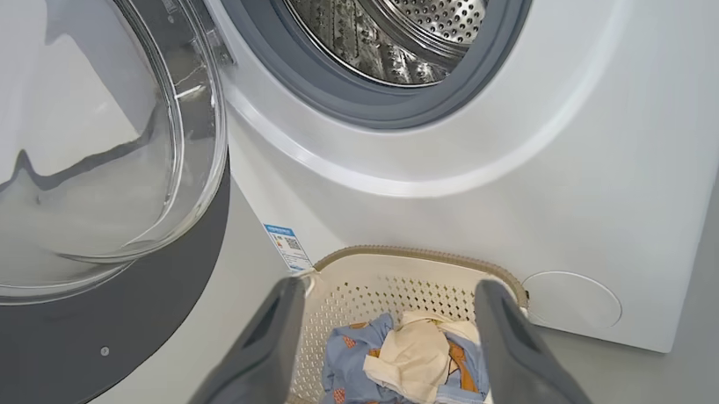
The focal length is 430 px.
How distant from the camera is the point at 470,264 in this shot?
1.560 feet

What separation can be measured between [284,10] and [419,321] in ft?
1.276

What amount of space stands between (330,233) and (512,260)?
25.2cm

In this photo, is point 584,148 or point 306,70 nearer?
point 584,148

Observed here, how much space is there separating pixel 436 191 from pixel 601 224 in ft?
0.517

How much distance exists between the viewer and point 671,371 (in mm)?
428

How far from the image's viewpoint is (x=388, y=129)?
17.80 inches

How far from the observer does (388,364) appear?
43.9 cm

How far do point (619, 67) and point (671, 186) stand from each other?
103mm

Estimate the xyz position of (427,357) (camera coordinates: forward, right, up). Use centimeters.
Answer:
(45.2, 7.3, -16.5)

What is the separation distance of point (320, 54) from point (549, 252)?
1.081ft

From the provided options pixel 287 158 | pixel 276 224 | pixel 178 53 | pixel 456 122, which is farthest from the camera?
pixel 276 224

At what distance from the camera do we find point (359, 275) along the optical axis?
566mm

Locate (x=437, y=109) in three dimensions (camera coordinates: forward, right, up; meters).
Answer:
(0.402, 0.072, 0.085)

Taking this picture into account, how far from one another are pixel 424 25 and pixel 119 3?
0.395 metres

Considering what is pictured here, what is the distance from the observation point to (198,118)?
47.3 centimetres

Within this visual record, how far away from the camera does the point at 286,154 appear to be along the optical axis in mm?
538

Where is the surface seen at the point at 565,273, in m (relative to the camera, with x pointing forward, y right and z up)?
(0.423, 0.206, -0.072)

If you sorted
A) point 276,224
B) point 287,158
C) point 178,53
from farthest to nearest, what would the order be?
1. point 276,224
2. point 287,158
3. point 178,53

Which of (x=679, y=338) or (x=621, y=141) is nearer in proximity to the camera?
(x=621, y=141)

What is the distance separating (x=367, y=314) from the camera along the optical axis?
0.581 meters

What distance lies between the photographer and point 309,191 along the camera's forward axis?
564 mm

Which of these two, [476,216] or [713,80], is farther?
[476,216]
